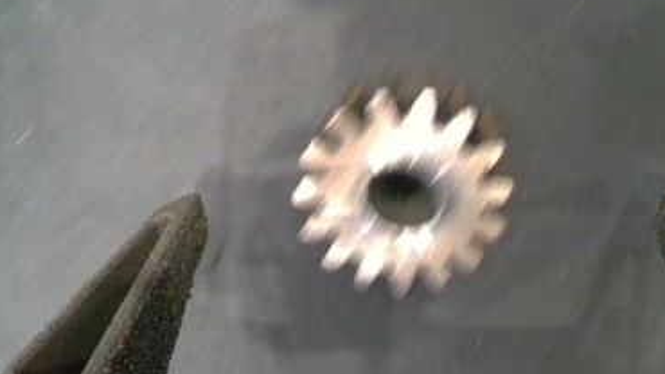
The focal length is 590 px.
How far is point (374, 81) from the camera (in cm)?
13.0
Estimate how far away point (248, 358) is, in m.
0.171
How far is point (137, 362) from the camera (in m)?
0.090
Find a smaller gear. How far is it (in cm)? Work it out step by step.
Position in the image: (434, 220)
Endpoints: (323, 129), (483, 254)
Span in pixels = √((483 − 323)² + (254 − 129)²) = 203 px
Physical span ≈ 4.1 cm
Depth = focal length × physical span / span in pixels = 590 × 4.1 / 203 = 11.9 cm
